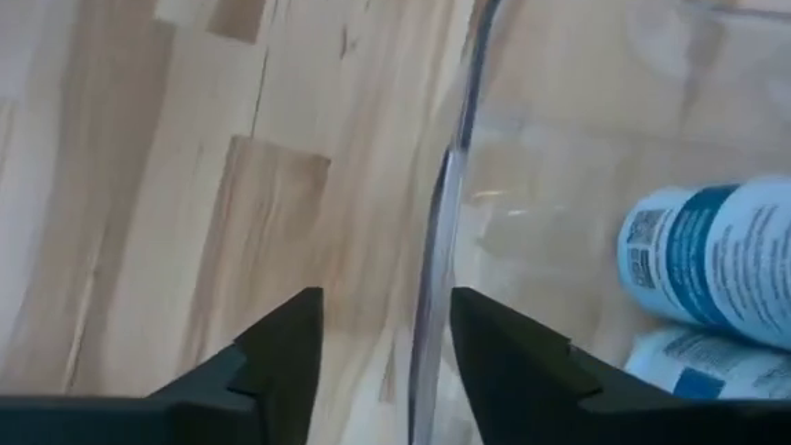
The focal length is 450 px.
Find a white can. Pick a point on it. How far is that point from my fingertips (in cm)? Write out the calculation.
Where the fingertips would meet: at (394, 309), depth ≈ 11.0 cm
White can: at (703, 243), depth ≈ 15.2 cm
Ahead = object depth - fingertip depth = 15.2 - 11.0 = 4.2 cm
Right of the fingertips ≈ 11.0 cm
Down from the fingertips ≈ -1.5 cm
Straight-line distance = √(ahead² + right² + down²) = √(4.2² + 11.0² + (-1.5)²) = 11.9 cm
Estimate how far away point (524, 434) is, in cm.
7.2
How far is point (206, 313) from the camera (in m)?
0.193
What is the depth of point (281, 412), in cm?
6.7
